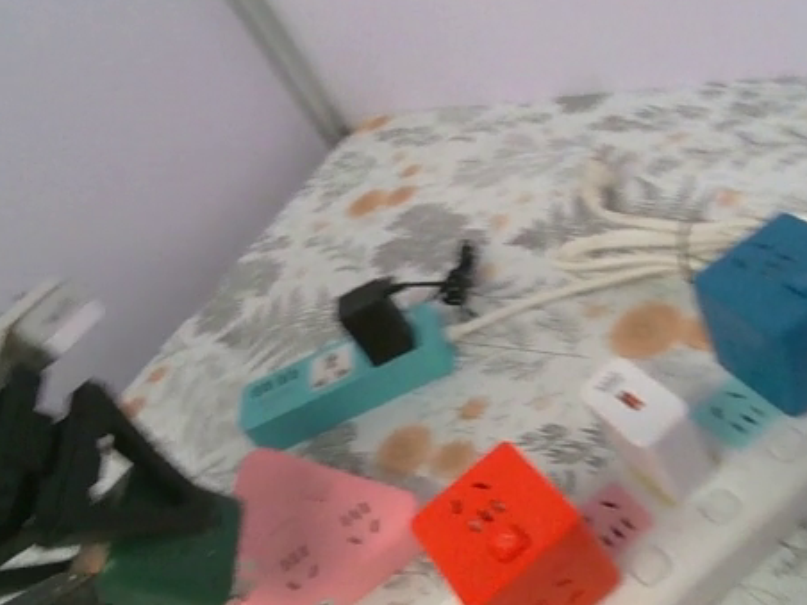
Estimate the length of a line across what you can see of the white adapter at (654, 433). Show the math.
True span: about 6.8 cm
Endpoints: (607, 364), (693, 489)
Span in pixels = sqrt((693 - 607)^2 + (489 - 364)^2) = 152 px
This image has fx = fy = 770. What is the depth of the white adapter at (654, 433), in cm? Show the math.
Depth = focal length * true span / span in pixels = 770 * 6.8 / 152 = 34.4 cm
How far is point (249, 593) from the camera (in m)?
0.43
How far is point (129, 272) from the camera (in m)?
0.76
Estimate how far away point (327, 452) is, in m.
0.53
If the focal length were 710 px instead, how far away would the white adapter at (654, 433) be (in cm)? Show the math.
Depth = focal length * true span / span in pixels = 710 * 6.8 / 152 = 31.8 cm
